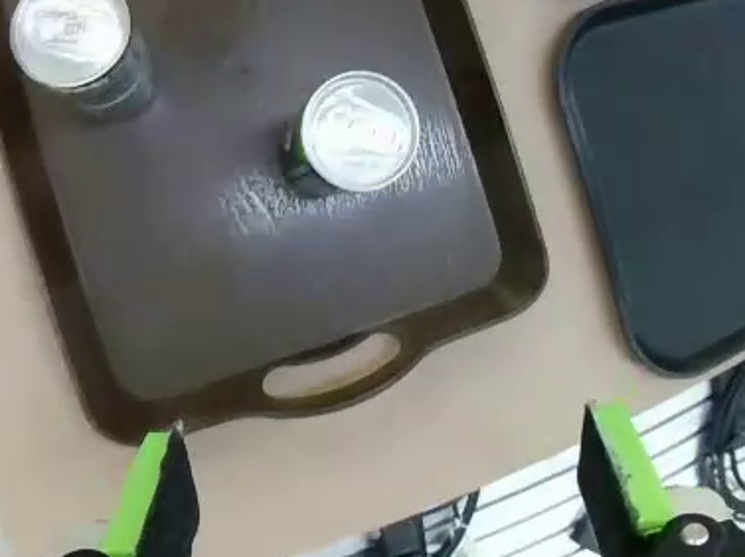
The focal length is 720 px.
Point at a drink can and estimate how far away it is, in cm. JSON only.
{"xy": [354, 139], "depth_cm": 30.6}
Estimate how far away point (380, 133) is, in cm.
30.7
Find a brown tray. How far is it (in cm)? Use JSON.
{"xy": [196, 277], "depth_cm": 41.3}
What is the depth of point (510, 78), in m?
0.444
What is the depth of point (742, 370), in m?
0.622
